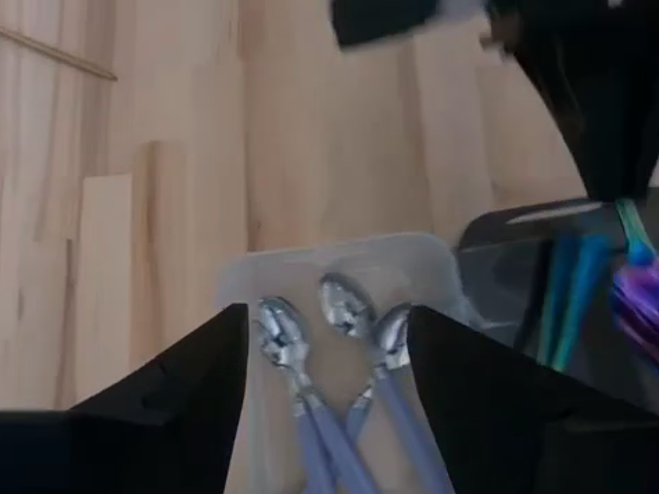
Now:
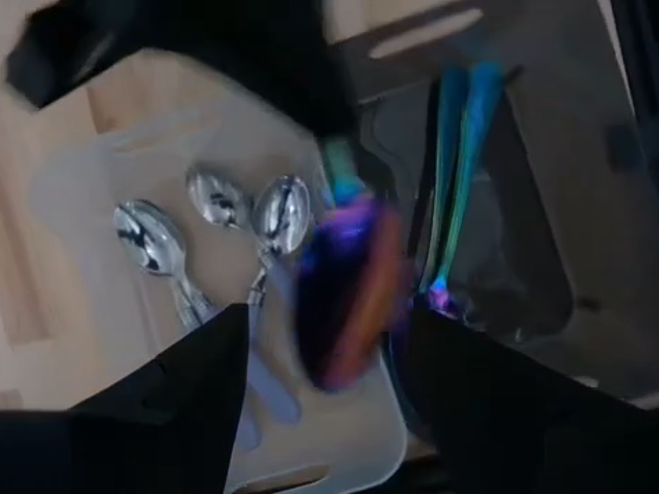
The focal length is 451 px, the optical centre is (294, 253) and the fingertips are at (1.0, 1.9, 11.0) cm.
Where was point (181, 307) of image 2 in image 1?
[293, 398]
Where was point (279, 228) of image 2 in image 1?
[396, 345]
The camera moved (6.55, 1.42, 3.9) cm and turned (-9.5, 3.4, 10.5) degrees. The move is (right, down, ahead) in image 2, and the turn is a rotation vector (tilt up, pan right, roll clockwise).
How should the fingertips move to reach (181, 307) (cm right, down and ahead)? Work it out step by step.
Same point in image 1: (293, 398)
Lens distortion: small
Corrected for the turn = (293, 398) rotated by (9.5, -3.4, -10.5) degrees = (286, 320)
Shift in x = 286 - 181 = 105 px
Pixels from centre = 286 - 294 = -8 px
Depth = (focal length * move right - pixels from centre * move ahead) / shift = (451 * 6.55 - (-8) * 3.9) / 105 = (2954.05 - (-31.2)) / 105 = 2985.25 / 105 = 28.4 cm
Right of the camera = (x - centre x) * depth / focal length = (181 - 294) * 28.4 / 451 = -7.1 cm
Down from the camera = (y - centre y) * depth / focal length = (307 - 253) * 28.4 / 451 = 3.4 cm
Offset = (right, down, depth) - fingertips = (-7.1, 3.4, 28.4) - (1.0, 1.9, 11.0) = (-8.1, 1.5, 17.4) cm
Is that point where the fingertips would close? no
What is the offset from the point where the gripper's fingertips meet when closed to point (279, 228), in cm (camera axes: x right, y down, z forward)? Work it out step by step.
Same point in image 1: (396, 345)
Lens distortion: small
Corrected for the turn = (396, 345) rotated by (9.5, -3.4, -10.5) degrees = (375, 252)
Shift in x = 375 - 279 = 96 px
Pixels from centre = 375 - 294 = 81 px
Depth = (focal length * move right - pixels from centre * move ahead) / shift = (451 * 6.55 - 81 * 3.9) / 96 = (2954.05 - 315.9) / 96 = 2638.15 / 96 = 27.5 cm
Right of the camera = (x - centre x) * depth / focal length = (279 - 294) * 27.5 / 451 = -0.9 cm
Down from the camera = (y - centre y) * depth / focal length = (228 - 253) * 27.5 / 451 = -1.5 cm
Offset = (right, down, depth) - fingertips = (-0.9, -1.5, 27.5) - (1.0, 1.9, 11.0) = (-1.9, -3.4, 16.5) cm
Is that point where the fingertips would close? no
